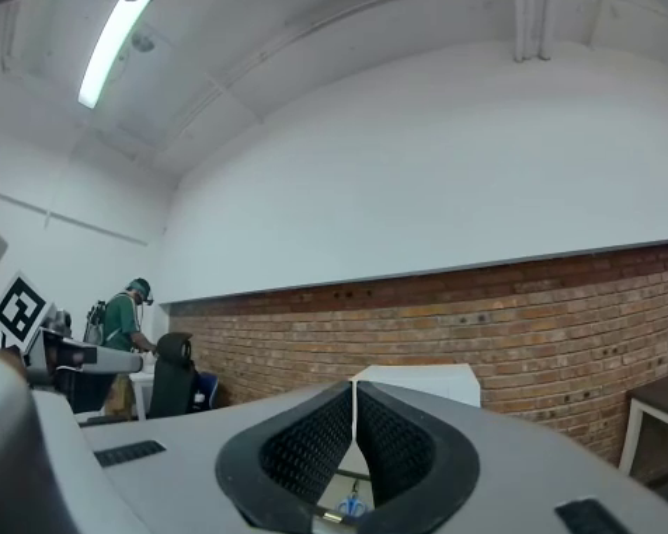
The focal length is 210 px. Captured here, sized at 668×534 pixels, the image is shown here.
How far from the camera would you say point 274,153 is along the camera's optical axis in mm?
1614

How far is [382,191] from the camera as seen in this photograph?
1.065 metres

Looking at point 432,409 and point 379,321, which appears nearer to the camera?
point 432,409

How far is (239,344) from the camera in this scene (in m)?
1.540

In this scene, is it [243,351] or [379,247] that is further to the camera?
[243,351]

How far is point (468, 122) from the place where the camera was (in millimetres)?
923

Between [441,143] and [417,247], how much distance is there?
60.9 cm

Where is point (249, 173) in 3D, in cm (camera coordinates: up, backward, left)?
(80.7, -172.5, 73.5)

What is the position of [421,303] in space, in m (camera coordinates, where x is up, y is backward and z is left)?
(-0.178, -0.976, -0.427)

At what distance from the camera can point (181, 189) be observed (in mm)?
2560

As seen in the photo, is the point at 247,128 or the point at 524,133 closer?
the point at 524,133

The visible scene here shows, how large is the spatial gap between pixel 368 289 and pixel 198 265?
1.575 metres

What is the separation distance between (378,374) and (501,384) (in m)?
0.582

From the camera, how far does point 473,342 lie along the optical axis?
81.6 cm

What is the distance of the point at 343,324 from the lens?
3.792 ft

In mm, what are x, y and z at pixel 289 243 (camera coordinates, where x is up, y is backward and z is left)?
(144, -1285, 268)

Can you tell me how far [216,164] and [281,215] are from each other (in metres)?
1.456

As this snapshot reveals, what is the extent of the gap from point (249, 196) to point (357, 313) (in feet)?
4.063

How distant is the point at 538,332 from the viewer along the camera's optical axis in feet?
2.233

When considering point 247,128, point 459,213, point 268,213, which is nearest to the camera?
point 459,213

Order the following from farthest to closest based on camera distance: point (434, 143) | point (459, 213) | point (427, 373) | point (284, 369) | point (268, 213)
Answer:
1. point (268, 213)
2. point (284, 369)
3. point (434, 143)
4. point (459, 213)
5. point (427, 373)

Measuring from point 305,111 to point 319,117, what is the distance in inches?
8.80

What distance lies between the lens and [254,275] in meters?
1.377
